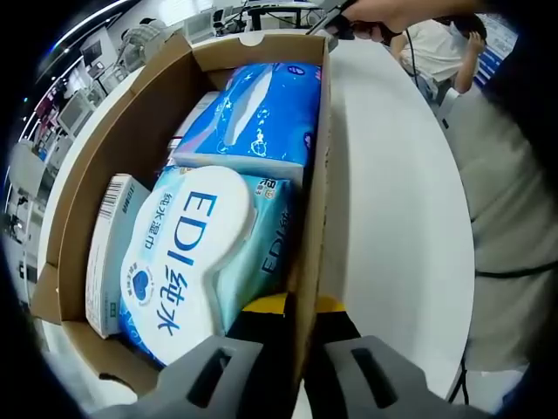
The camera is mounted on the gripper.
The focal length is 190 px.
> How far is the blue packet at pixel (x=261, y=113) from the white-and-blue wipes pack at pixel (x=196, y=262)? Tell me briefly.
Best guess: 10.0 cm.
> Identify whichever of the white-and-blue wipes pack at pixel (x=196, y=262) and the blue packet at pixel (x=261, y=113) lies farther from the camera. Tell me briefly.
The blue packet, I'd say.
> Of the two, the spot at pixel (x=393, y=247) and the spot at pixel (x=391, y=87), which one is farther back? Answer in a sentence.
That's the spot at pixel (x=391, y=87).
